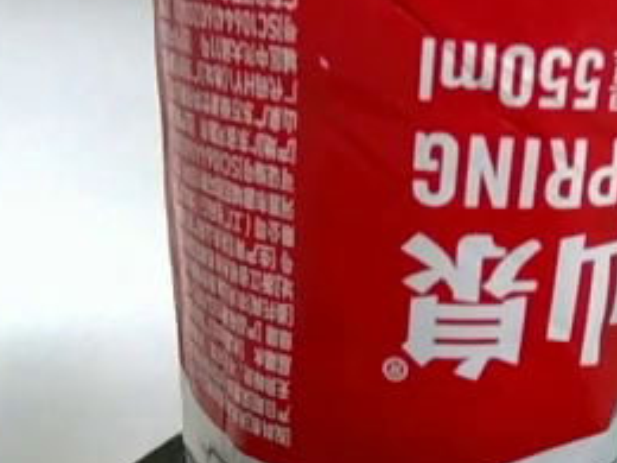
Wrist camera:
> How far back from the lens is the surface at (366,79)? Write numbers in words.
seven centimetres
> From the viewpoint of this shot, is the surface at (238,43) under 5 centimetres away? Yes or no?
no
> What's the camera's distance to the surface at (276,226)? Write numbers in words.
eight centimetres
